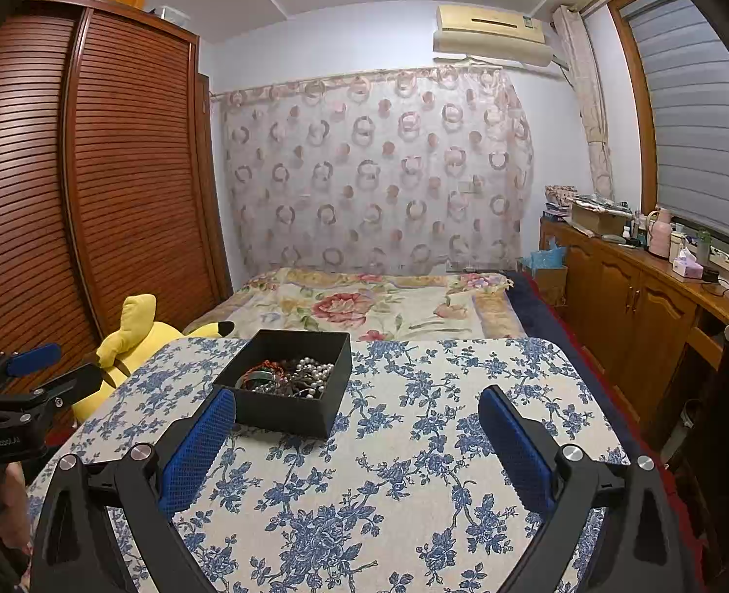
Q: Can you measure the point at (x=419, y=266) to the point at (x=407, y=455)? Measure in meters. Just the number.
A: 2.032
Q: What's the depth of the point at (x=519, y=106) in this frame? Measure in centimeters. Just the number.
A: 164.3
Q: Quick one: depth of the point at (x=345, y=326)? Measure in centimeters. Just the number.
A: 109.3
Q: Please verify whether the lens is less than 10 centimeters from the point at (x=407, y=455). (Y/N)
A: N.
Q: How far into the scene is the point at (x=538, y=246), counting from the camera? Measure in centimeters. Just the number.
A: 203.5
